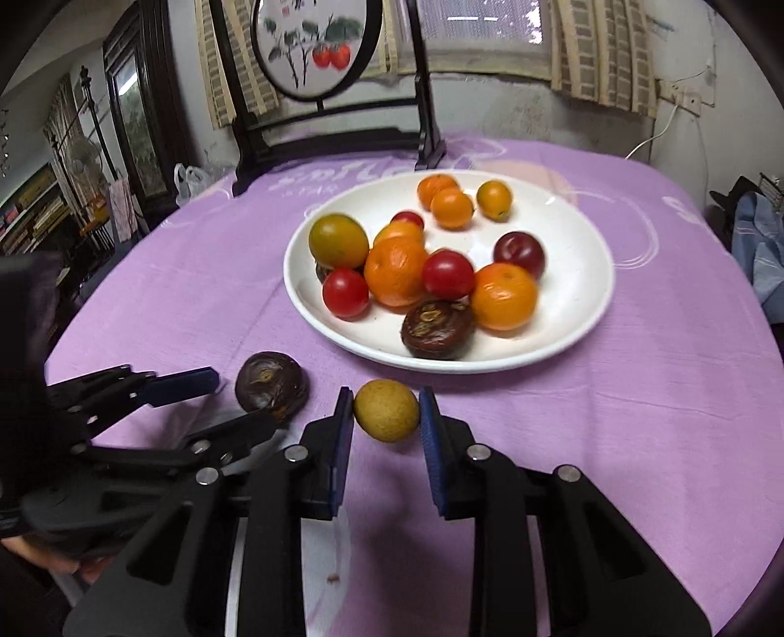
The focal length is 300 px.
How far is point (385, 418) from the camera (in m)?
0.115
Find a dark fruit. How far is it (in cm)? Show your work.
Pixel: (439, 328)
Edge pixels: (402, 327), (474, 332)
Apparent span = sqrt((474 - 402)^2 + (332 - 327)^2) = 72 px
Actual span ≈ 3.9 cm
Distance from the camera = focal length * actual span / apparent span = 300 * 3.9 / 72 = 16.2 cm
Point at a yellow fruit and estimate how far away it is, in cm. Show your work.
Pixel: (385, 405)
Edge pixels: (386, 379), (386, 442)
Apparent span = 442 - 379 = 63 px
Actual span ≈ 2.6 cm
Distance from the camera = focal length * actual span / apparent span = 300 * 2.6 / 63 = 12.4 cm
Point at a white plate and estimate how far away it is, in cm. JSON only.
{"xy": [578, 280], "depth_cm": 19.4}
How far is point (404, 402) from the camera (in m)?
0.119
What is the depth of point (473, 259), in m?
0.233
